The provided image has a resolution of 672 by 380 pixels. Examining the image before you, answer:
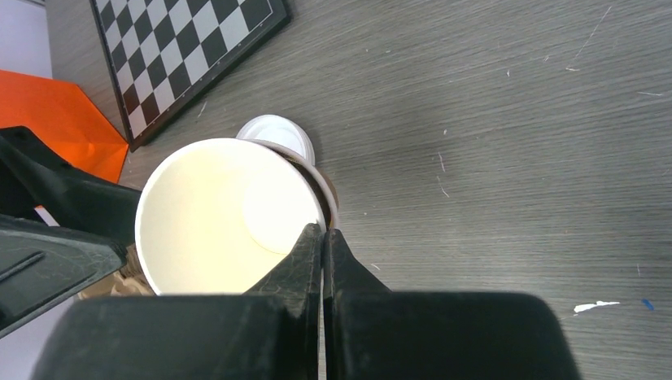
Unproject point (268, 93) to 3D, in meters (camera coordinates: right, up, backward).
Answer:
(-0.075, 0.108, -0.392)

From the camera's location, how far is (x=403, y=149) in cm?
31.5

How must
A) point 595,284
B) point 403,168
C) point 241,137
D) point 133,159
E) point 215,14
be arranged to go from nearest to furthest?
point 595,284
point 403,168
point 241,137
point 215,14
point 133,159

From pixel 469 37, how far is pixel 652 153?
148 millimetres

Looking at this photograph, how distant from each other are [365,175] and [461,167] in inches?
3.45

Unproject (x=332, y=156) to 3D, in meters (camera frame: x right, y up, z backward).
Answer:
(-0.004, 0.033, -0.353)

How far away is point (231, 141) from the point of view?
14.3 centimetres

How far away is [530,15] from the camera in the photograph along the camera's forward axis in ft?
0.854

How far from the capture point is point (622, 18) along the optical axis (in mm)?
234

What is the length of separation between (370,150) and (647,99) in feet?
0.652

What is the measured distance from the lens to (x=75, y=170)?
0.726 ft

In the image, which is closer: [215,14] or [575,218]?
[575,218]

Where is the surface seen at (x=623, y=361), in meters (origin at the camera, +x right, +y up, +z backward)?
(0.196, -0.117, -0.240)

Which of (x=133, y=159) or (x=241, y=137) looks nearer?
(x=241, y=137)

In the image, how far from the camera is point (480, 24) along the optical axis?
0.913ft

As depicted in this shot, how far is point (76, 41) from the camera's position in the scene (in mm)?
615

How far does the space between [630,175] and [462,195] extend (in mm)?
108

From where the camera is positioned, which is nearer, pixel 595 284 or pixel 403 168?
pixel 595 284

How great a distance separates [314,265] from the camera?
0.099 metres

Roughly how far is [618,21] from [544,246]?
0.160 m

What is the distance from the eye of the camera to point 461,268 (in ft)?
0.959

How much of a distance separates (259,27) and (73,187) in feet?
0.804

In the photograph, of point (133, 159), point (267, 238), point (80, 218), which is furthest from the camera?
point (133, 159)
